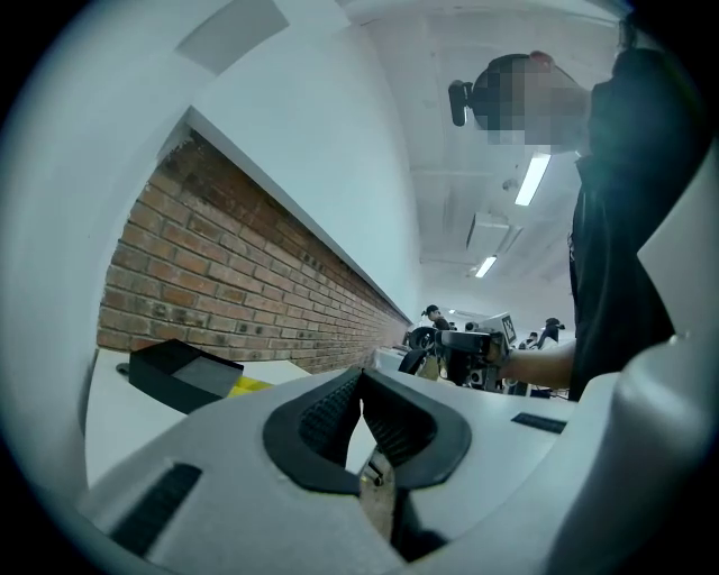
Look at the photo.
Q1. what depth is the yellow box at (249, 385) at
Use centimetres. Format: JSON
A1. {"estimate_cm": 43.2}

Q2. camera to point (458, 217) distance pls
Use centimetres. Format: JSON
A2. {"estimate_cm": 265.6}

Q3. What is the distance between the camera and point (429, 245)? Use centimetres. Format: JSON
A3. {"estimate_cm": 373.7}

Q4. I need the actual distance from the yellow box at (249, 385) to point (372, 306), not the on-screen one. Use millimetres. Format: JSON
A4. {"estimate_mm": 1569}

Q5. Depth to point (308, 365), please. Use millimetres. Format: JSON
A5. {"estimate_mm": 1024}

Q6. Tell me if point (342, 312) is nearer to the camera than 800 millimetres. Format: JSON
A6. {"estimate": false}

